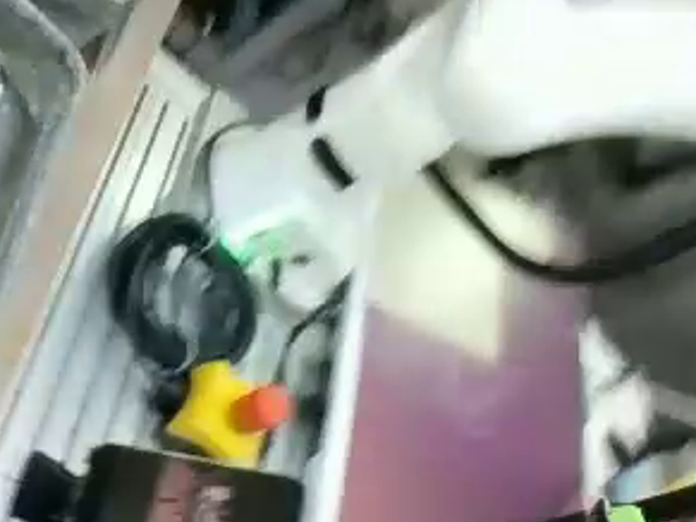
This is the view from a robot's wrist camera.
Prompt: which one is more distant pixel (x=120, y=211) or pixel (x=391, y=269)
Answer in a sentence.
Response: My answer is pixel (x=391, y=269).

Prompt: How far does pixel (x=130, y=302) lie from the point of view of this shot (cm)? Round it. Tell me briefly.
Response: Maybe 75 centimeters.

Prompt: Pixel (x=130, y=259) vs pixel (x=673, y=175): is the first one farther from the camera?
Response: no

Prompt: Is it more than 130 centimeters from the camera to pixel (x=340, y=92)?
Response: no

